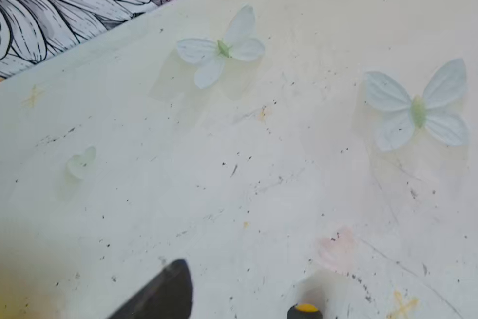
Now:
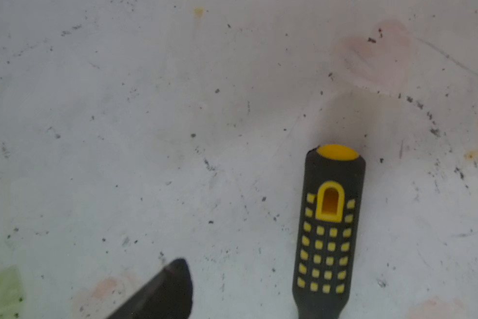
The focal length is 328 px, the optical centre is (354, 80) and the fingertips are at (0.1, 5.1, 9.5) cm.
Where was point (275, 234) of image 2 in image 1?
out of view
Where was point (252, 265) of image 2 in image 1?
out of view
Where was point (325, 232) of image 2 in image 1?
out of view
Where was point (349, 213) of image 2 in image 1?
out of view
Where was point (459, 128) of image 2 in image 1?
[383, 296]
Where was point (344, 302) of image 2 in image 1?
out of view
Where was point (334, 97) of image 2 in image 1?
[310, 274]
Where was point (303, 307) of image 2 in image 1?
out of view
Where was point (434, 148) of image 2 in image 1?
[368, 310]
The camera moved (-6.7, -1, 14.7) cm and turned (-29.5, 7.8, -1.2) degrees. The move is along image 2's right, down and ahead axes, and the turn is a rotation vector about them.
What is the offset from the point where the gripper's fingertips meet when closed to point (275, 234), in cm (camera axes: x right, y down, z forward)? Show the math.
Same point in image 1: out of view, so can't triangulate
Depth ≈ 15.8 cm
Right of the camera ≈ -3.8 cm
Down from the camera ≈ 6.9 cm
Offset = (right, down, depth) − fingertips = (-3.8, 6.9, 15.8) − (0.1, 5.1, 9.5) = (-3.9, 1.8, 6.3) cm
Between the fingers? no
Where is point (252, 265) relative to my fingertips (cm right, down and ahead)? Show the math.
Same point in image 1: out of view, so can't triangulate
Depth ≈ 15.8 cm
Right of the camera ≈ -4.9 cm
Down from the camera ≈ 8.3 cm
Offset = (right, down, depth) − fingertips = (-4.9, 8.3, 15.8) − (0.1, 5.1, 9.5) = (-5.0, 3.2, 6.3) cm
Between the fingers? no
